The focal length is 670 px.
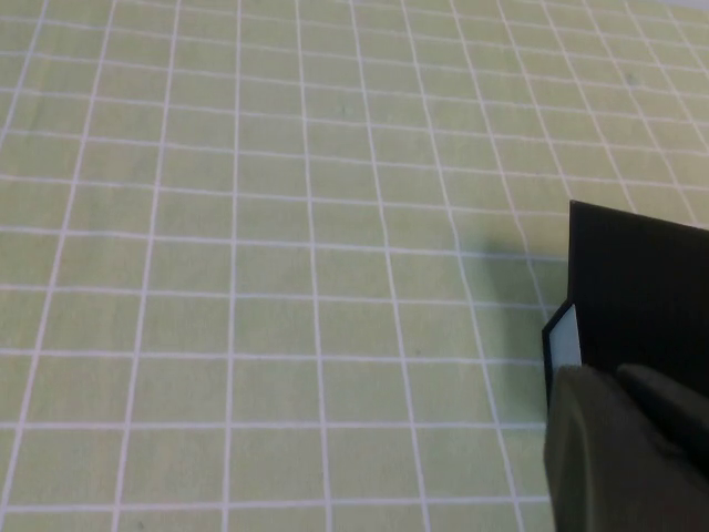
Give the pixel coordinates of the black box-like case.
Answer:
(643, 300)

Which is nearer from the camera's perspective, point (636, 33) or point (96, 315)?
point (96, 315)

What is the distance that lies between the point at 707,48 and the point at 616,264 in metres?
0.401

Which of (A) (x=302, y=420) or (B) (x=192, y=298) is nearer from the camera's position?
(A) (x=302, y=420)

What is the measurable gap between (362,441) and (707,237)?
0.253 meters

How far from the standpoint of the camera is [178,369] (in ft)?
1.175

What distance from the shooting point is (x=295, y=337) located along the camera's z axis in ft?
1.257

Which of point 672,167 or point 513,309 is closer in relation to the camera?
point 513,309

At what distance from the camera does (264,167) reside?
0.461 metres

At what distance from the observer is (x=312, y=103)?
20.11 inches

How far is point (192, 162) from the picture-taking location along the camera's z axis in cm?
45.2

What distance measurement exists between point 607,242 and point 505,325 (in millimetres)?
78

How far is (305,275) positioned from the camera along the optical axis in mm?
411

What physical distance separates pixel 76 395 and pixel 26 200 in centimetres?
13.9

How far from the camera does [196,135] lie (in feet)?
1.536

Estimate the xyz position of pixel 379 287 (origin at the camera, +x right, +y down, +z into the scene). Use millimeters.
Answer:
(18, 7, 415)

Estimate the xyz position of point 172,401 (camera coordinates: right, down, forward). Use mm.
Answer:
(-92, 65, 347)

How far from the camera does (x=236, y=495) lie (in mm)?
324
